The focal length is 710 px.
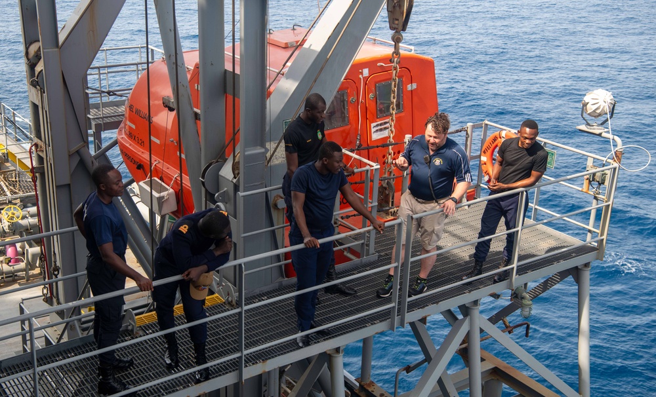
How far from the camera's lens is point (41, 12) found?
7.99 meters

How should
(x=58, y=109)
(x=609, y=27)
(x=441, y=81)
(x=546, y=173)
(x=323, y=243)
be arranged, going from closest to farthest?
(x=323, y=243) < (x=58, y=109) < (x=546, y=173) < (x=441, y=81) < (x=609, y=27)

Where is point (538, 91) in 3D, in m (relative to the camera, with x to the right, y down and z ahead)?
(10.78, -5.48, 36.19)

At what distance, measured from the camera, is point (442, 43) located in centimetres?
4512

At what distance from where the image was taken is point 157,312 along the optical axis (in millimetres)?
6348

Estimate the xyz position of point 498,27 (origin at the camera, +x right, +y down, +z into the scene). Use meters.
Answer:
(11.92, -11.97, 49.41)

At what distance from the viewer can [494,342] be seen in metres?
22.2

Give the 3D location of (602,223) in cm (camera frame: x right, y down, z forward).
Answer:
(355, 33, 915)

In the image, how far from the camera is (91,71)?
113 feet

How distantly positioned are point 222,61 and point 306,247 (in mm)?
2413

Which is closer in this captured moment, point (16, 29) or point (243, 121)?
point (243, 121)

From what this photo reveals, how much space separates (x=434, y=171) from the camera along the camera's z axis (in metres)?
7.50

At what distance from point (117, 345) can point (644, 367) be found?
1777 cm

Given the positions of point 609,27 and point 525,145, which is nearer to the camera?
point 525,145

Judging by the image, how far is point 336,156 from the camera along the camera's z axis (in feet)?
21.3

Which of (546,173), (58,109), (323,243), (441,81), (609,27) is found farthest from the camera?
(609,27)

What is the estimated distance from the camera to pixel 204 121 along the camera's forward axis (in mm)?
7695

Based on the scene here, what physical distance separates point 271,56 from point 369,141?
1779mm

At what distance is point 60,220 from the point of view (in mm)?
8781

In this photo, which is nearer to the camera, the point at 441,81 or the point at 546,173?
the point at 546,173

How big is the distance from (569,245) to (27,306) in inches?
545

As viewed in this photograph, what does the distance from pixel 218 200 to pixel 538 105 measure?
29.1m

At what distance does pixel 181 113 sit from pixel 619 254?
20878mm
